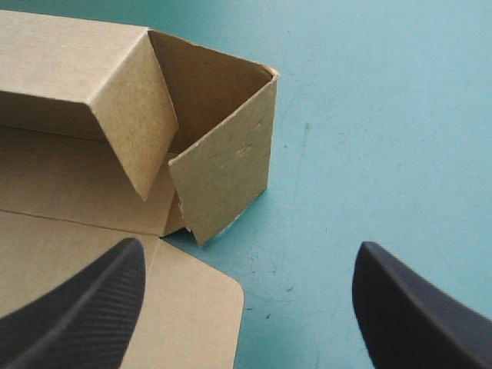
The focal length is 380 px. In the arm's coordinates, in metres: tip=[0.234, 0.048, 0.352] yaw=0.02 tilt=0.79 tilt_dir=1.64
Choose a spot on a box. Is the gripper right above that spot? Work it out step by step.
Box: pixel (98, 168)
Where the gripper would land: (255, 314)
Error right in the picture: about -0.176 m
Error up in the picture: about 0.149 m
Picture right, in the arm's axes = (cos(yaw), sin(yaw)) = (cos(0.02), sin(0.02)) = (1.000, 0.020)
Picture up, in the arm's axes = (-sin(yaw), cos(yaw)) = (-0.020, 1.000)
Move = error right * picture right + error up * picture up = -0.176 * (1.000, 0.020) + 0.149 * (-0.020, 1.000) = (-0.179, 0.145) m
New position = tip + move = (0.234, 0.048) + (-0.179, 0.145) = (0.055, 0.193) m
Distance to move = sqrt((-0.179)^2 + 0.145^2) = 0.230 m
Lined up (within 0.02 m)? 0.230 >= 0.02, so no
